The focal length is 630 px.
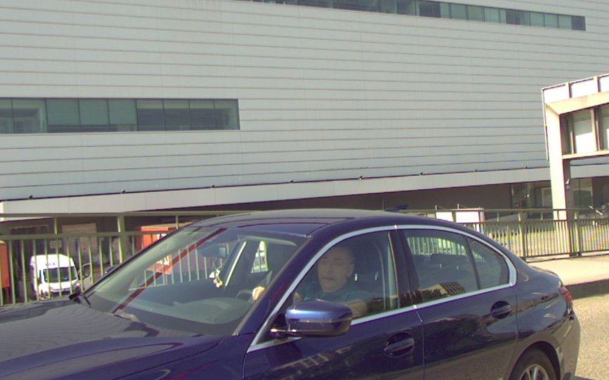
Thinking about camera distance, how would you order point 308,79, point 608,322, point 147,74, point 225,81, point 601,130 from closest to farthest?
point 608,322, point 601,130, point 147,74, point 225,81, point 308,79

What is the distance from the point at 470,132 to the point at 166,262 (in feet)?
204

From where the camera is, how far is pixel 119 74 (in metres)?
46.4

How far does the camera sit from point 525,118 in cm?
6739

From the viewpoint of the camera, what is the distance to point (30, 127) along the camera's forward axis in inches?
1697

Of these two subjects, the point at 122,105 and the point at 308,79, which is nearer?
the point at 122,105

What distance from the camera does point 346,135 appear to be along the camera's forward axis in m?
56.1

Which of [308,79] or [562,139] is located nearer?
[562,139]

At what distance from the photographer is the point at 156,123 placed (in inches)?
2108

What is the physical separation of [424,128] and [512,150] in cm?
1149

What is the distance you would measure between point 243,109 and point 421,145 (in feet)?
60.1

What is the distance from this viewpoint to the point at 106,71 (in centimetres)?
4590

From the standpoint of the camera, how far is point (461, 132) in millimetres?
62882

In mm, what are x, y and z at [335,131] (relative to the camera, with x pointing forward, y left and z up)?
(55599, -2603, 4908)

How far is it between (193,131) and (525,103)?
36851 mm

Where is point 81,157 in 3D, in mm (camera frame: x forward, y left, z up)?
(44666, 15996, 2252)

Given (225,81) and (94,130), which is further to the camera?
(225,81)

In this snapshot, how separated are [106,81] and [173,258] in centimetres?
4488

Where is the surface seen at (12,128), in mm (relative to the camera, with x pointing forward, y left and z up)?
(42516, 20016, 4046)

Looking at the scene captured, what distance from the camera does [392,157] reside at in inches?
2306

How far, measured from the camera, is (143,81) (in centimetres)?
4724

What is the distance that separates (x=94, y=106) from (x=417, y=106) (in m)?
29.8

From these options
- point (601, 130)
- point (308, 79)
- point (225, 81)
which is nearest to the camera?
point (601, 130)
